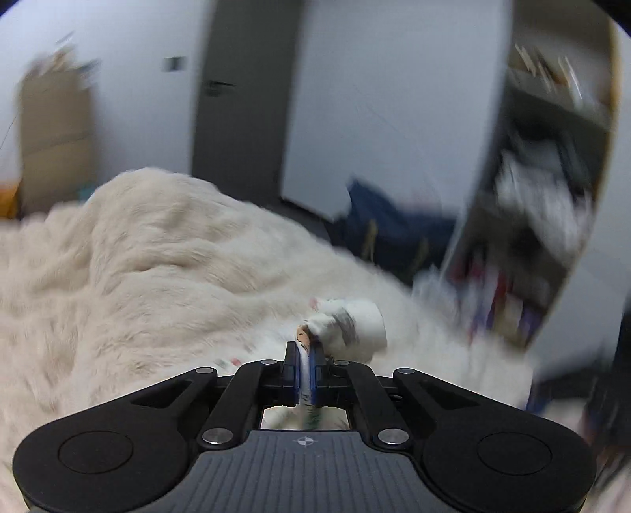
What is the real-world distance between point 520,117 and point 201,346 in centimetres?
150.9

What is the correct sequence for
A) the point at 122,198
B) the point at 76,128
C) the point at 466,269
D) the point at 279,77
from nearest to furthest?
the point at 122,198, the point at 76,128, the point at 466,269, the point at 279,77

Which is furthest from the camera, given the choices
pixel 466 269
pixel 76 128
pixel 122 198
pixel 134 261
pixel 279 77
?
pixel 279 77

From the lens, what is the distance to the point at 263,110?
194.2cm

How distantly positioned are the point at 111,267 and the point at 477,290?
1535 mm

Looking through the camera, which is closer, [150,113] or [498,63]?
[498,63]

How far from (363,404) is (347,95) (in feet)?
7.178

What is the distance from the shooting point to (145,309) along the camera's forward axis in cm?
31.4

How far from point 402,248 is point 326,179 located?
1091 mm

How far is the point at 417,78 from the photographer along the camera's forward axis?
139.7 cm

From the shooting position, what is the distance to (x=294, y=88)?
1997 mm

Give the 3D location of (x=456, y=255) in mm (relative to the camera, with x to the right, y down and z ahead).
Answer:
(645, -115, 1159)

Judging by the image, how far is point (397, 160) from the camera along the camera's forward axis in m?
1.705

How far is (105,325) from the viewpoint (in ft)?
0.937

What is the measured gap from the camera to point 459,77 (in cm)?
121.9

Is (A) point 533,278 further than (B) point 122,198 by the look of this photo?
Yes

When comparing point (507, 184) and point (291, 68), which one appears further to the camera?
point (291, 68)

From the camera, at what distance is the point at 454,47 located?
3.761 feet

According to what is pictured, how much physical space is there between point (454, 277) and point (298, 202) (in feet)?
4.990

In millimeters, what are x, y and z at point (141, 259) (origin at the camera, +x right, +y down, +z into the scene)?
(-226, -31, 363)

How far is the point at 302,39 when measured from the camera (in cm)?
175.6

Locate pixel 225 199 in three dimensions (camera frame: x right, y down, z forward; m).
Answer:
(-0.151, -0.154, 0.529)

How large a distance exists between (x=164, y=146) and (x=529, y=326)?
2288 millimetres
